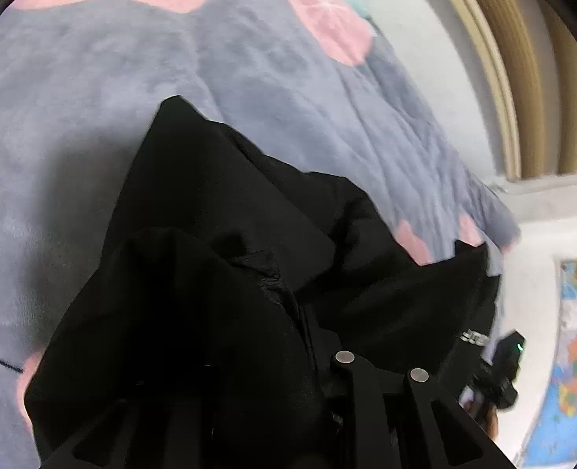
What's nearer the camera in this picture, point x=277, y=223 or the black garment at x=212, y=232? black garment at x=212, y=232
Between point x=368, y=418 and point x=380, y=147, which is further from where the shot was taken? point x=380, y=147
Tell me how far into the scene point x=111, y=137 sits, measured from the camera. In cm, please. Leave out the unit. 9
Please report the distance between the lens and point x=404, y=150. In cm, please. Leave out the unit. 38
How far back from the lens is point x=351, y=76, in cm? Leave out the unit. 28
